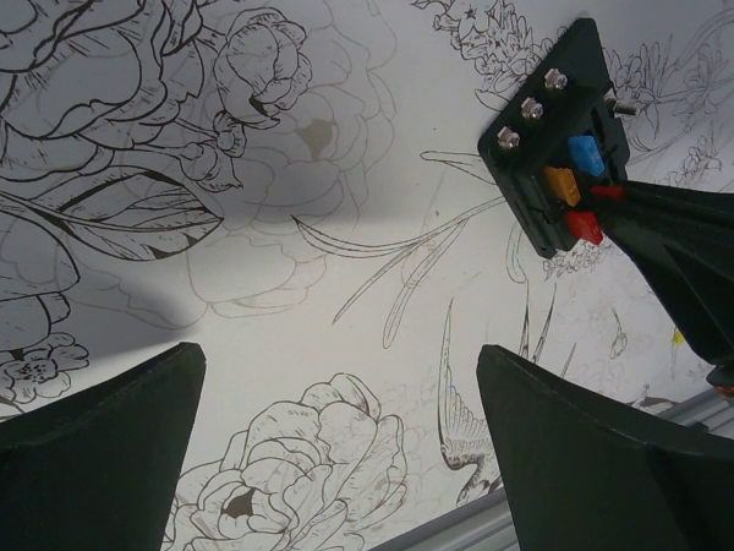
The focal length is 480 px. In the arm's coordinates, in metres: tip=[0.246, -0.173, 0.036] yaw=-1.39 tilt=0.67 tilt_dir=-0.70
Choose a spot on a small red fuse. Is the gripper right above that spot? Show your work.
Small red fuse: pixel (582, 223)
Spot straight below the gripper: (278, 310)
Gap right in the picture ≈ 0.132 m
Gap up in the picture ≈ 0.018 m
Picture right, in the arm's axes = (cos(yaw), sin(yaw)) = (cos(-1.39), sin(-1.39)) = (0.180, -0.984)
Picture up, in the arm's axes = (-sin(yaw), cos(yaw)) = (0.984, 0.180)
Move = gap right × picture right + gap up × picture up = 0.132 × (0.180, -0.984) + 0.018 × (0.984, 0.180) = (0.041, -0.127) m
Target = tip + move = (0.246, -0.173) + (0.041, -0.127) = (0.287, -0.300) m
Length of the move = √(0.041² + (-0.127)²) = 0.133 m
Lined up (within 0.02 m)? 0.133 ≥ 0.02, so no
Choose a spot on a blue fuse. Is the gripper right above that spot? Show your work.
Blue fuse: pixel (585, 153)
Spot straight below the gripper: (278, 310)
Gap right in the picture ≈ 0.123 m
Gap up in the picture ≈ 0.049 m
Picture right, in the arm's axes = (cos(yaw), sin(yaw)) = (cos(-1.39), sin(-1.39)) = (0.180, -0.984)
Picture up, in the arm's axes = (-sin(yaw), cos(yaw)) = (0.984, 0.180)
Move = gap right × picture right + gap up × picture up = 0.123 × (0.180, -0.984) + 0.049 × (0.984, 0.180) = (0.070, -0.112) m
Target = tip + move = (0.246, -0.173) + (0.070, -0.112) = (0.316, -0.285) m
Length of the move = √(0.070² + (-0.112)²) = 0.132 m
Lined up (within 0.02 m)? 0.132 ≥ 0.02, so no
